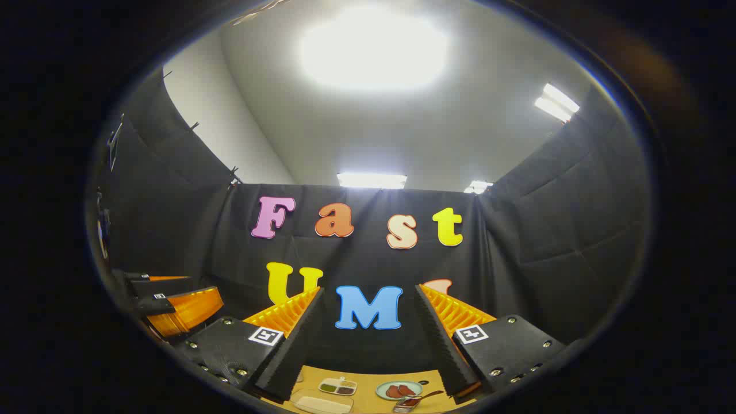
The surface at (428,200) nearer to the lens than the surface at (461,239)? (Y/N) N
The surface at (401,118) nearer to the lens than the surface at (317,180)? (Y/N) Y
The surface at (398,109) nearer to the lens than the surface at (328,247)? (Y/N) N
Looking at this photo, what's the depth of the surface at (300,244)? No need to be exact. about 0.95 metres
